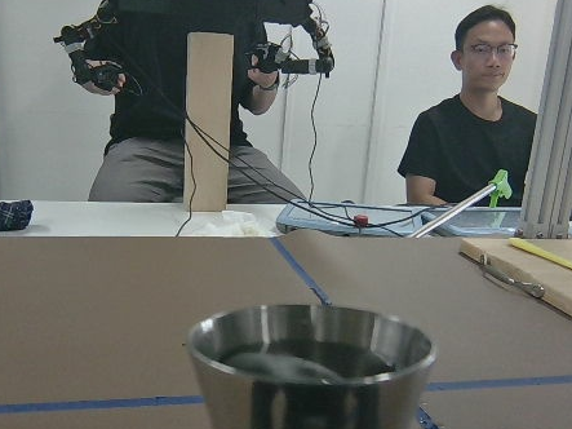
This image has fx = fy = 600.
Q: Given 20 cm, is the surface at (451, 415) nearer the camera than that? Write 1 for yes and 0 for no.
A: 0
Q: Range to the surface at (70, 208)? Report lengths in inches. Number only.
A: 52.0
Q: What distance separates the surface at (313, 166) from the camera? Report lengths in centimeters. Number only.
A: 283.0
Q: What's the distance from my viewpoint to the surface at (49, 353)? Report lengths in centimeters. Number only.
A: 43.4
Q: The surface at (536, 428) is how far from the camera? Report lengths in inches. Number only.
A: 15.3
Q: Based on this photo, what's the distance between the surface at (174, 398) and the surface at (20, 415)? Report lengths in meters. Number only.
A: 0.095
